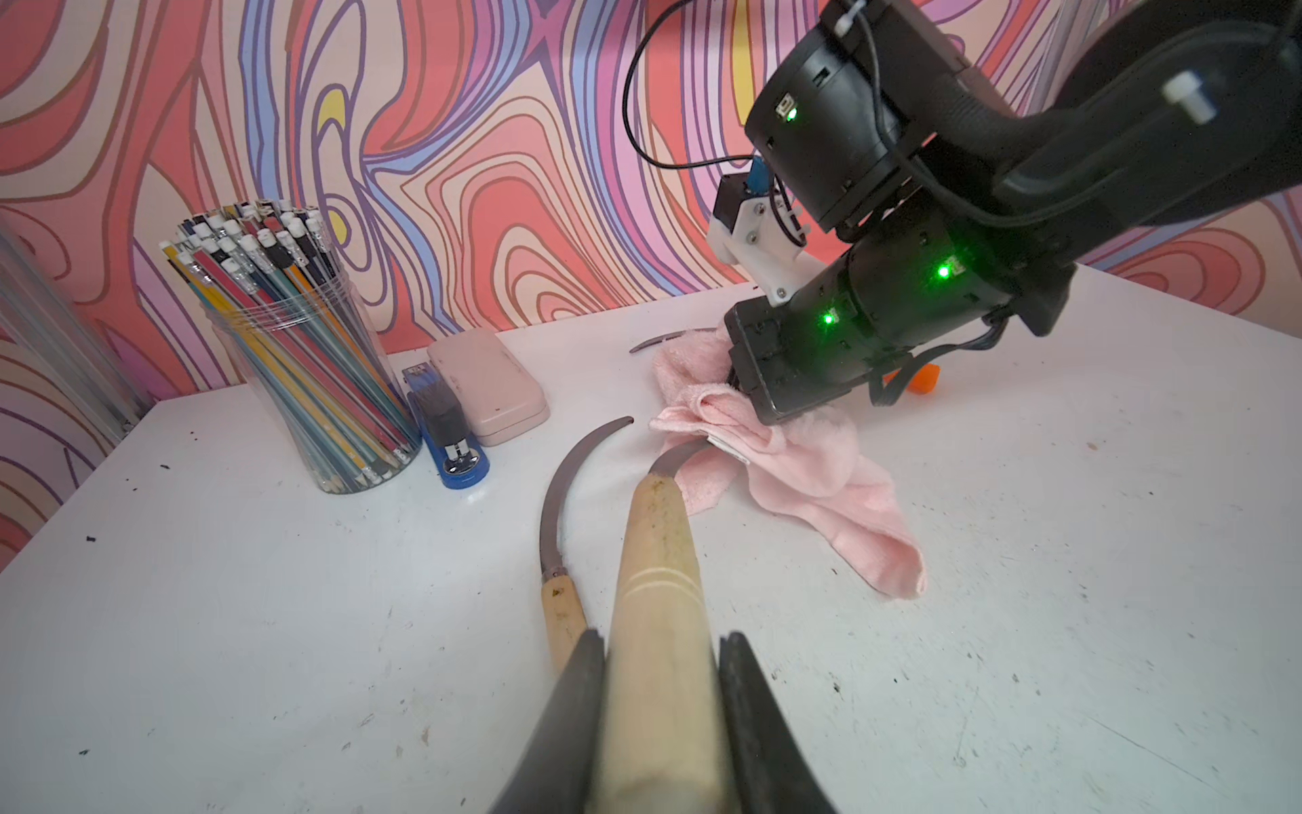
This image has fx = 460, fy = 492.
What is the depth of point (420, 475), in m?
0.373
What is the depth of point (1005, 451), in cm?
35.1
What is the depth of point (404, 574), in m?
0.302
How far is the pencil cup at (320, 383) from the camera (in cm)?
31.9
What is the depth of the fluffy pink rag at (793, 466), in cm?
30.4
